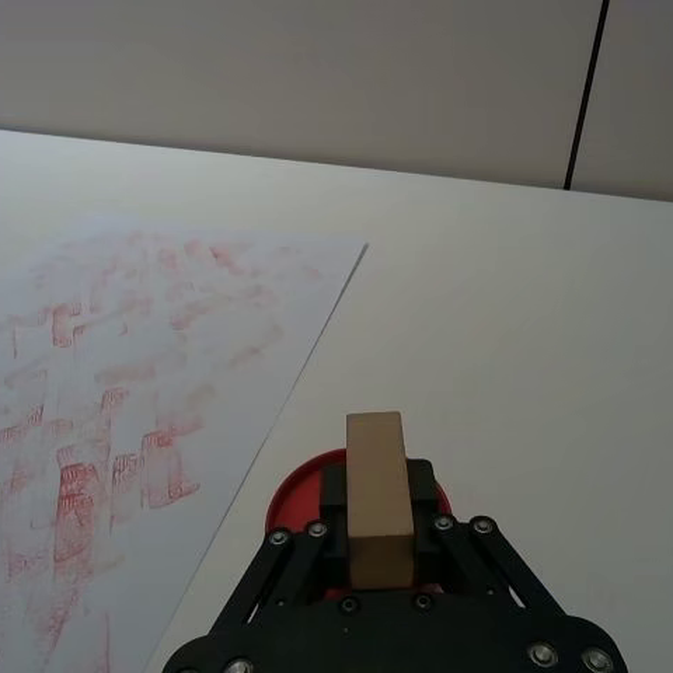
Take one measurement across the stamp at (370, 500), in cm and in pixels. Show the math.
Physical size ~ 1.7 cm
Endpoints: (347, 502), (411, 499)
Size in the image = sqrt((411 - 347)**2 + (502 - 499)**2) = 64 px
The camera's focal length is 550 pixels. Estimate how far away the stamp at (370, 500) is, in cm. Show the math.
Distance = focal length * physical size / size in the image = 550 * 1.7 / 64 = 14.6 cm
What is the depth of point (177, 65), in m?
0.449
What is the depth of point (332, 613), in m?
0.108
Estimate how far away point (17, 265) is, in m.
0.347
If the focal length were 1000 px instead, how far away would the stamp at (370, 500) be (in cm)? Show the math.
Distance = focal length * physical size / size in the image = 1000 * 1.7 / 64 = 26.6 cm
